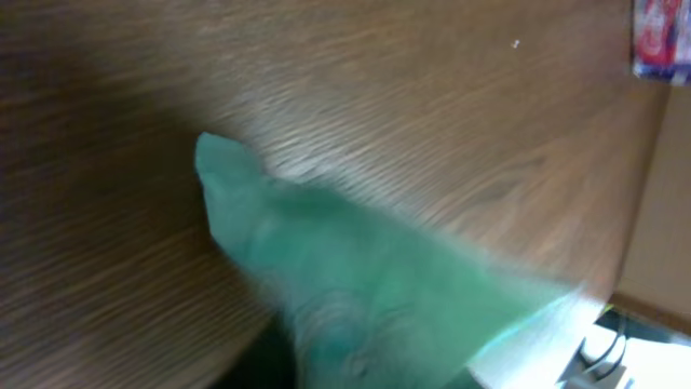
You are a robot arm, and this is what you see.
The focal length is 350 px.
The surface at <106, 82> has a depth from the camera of 72 mm.
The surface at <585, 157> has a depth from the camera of 291 mm.
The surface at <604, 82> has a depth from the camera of 275 mm.
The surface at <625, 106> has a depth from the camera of 334 mm.
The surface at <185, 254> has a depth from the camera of 92 mm.
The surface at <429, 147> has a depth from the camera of 148 mm.
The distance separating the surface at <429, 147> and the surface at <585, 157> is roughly 220 mm.
